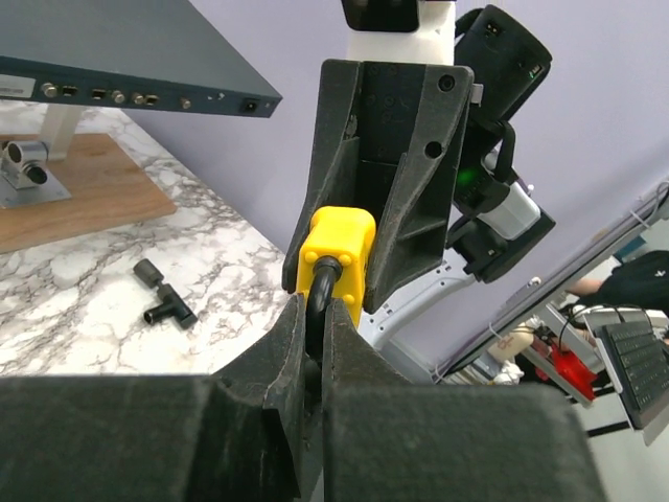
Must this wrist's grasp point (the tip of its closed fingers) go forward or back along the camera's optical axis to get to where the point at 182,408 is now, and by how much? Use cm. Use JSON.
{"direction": "back", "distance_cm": 11.6}

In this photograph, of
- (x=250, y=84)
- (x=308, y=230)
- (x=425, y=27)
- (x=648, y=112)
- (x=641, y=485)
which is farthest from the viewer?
(x=641, y=485)

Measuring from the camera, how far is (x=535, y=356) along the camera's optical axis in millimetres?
1335

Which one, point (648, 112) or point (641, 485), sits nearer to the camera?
point (648, 112)

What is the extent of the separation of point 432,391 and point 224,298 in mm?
724

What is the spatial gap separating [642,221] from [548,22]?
36.6cm

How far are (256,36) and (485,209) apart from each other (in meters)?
0.665

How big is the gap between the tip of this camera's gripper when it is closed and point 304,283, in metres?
0.015

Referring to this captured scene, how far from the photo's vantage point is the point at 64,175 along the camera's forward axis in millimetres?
676

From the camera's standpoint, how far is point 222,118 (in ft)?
2.940

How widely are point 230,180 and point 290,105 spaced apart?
0.228 metres

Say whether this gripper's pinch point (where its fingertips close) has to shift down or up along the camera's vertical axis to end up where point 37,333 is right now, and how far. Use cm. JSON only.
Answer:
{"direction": "down", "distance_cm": 7.5}

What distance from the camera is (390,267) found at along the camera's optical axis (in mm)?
182

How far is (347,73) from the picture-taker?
20.8cm

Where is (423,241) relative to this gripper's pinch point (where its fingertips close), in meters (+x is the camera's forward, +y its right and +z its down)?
(0.076, 0.054, -0.027)

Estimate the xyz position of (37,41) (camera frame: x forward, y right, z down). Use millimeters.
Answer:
(359, -266, -190)

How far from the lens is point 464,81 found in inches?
7.48

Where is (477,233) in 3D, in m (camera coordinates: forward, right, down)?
(0.563, 0.193, -0.031)

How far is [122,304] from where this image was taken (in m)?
0.592

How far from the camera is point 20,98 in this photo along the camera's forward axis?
0.352m

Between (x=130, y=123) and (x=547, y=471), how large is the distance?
1053 mm

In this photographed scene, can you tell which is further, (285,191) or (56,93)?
(285,191)

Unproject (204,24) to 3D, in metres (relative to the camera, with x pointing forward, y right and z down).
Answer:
(0.667, -0.219, -0.381)

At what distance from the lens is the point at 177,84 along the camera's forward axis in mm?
472

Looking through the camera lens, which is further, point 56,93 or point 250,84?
point 250,84

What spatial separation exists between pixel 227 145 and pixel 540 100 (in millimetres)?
636

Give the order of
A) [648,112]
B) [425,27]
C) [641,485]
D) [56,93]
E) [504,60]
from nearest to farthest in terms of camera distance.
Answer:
[425,27], [504,60], [56,93], [648,112], [641,485]
